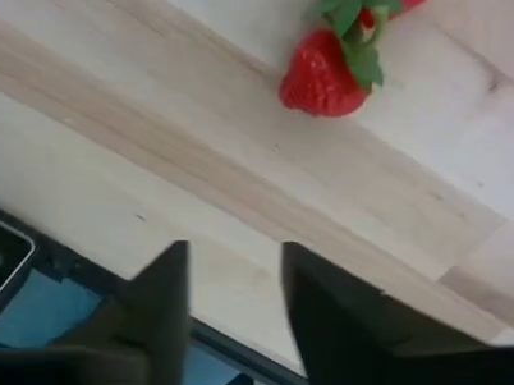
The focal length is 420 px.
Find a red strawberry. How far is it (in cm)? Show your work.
Position in the image: (320, 91)
Opposite edges: (296, 47), (337, 116)
Size in the image = √((337 − 296)² + (116 − 47)²) = 80 px
True size ≈ 3.0 cm
Distance = focal length × true size ÷ size in the image = 420 × 3.0 ÷ 80 = 15.8 cm
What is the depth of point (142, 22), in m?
0.174
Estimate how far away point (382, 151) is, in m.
0.181
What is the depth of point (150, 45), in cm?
17.7
